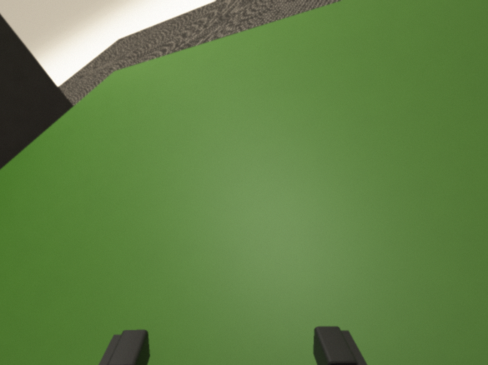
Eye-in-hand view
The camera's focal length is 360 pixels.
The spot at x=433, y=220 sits 15.8 cm from the gripper's fingertips.
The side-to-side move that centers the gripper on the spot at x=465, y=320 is 11.6 cm right.
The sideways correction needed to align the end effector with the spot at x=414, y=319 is 9.7 cm right.
